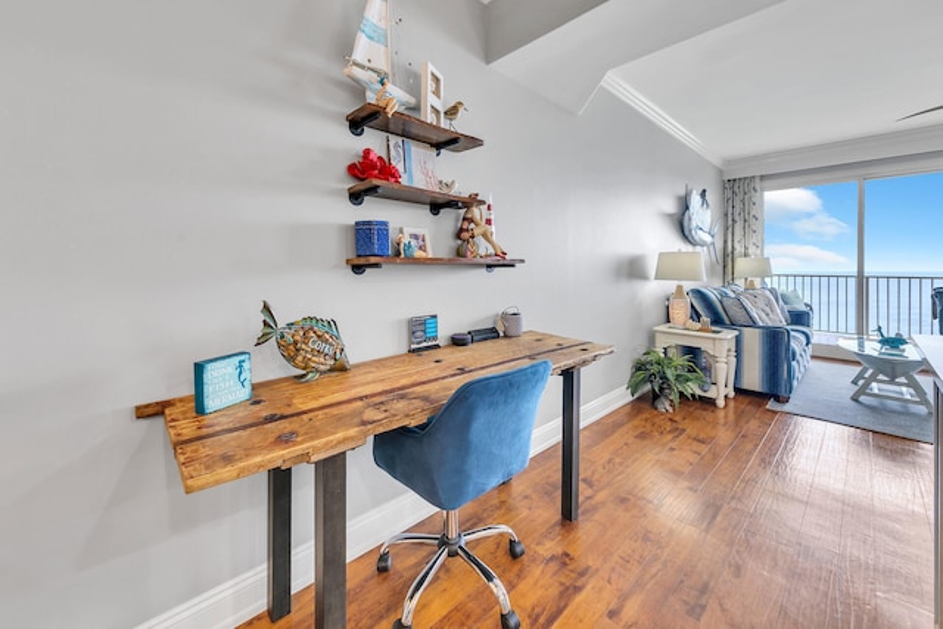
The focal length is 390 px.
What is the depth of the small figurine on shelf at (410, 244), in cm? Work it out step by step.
Opposite edges: (395, 244), (426, 244)
True span ≈ 12.5 cm
Span in the image = 426 - 395 = 31 px
Depth = focal length · true span / span in the image = 390 · 12.5 / 31 = 157.3 cm
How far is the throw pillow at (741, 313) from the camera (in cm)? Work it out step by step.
Opposite edges: (723, 296), (746, 326)
True span ≈ 33.1 cm
Span in the image = √((746 - 723)² + (326 - 296)²) = 38 px
Depth = focal length · true span / span in the image = 390 · 33.1 / 38 = 339.7 cm
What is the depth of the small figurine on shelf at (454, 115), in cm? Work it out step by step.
Opposite edges: (463, 102), (448, 126)
True span ≈ 12.9 cm
Span in the image = √((463 - 448)² + (126 - 102)²) = 28 px
Depth = focal length · true span / span in the image = 390 · 12.9 / 28 = 179.7 cm
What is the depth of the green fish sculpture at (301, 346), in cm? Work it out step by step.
Opposite edges: (255, 340), (349, 366)
True span ≈ 31.5 cm
Span in the image = √((349 - 255)² + (366 - 340)²) = 98 px
Depth = focal length · true span / span in the image = 390 · 31.5 / 98 = 125.4 cm
